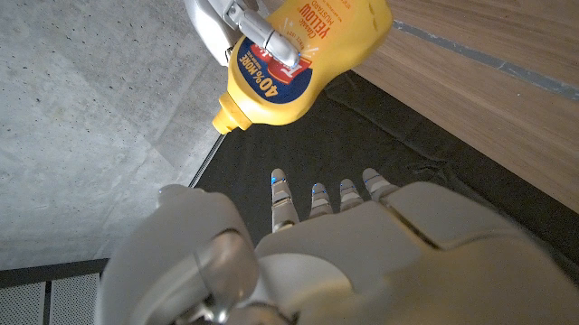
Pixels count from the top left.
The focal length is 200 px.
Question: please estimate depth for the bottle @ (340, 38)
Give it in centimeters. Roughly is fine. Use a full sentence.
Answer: The z-distance from the camera to the bottle @ (340, 38) is 18 centimeters.

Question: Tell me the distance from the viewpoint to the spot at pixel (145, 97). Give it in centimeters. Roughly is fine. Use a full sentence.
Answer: From where the picture was taken, the spot at pixel (145, 97) is about 79 centimeters away.

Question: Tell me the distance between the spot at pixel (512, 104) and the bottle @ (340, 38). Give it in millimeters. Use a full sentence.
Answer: A string stretched from the spot at pixel (512, 104) to the bottle @ (340, 38) would measure 287 millimeters.

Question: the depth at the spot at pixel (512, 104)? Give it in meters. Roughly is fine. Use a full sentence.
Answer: The range from the camera to the spot at pixel (512, 104) is 0.28 meters.

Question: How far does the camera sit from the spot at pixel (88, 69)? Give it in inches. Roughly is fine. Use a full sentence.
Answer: From where the picture was taken, the spot at pixel (88, 69) is about 26 inches away.

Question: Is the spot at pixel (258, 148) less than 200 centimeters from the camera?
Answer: Yep.

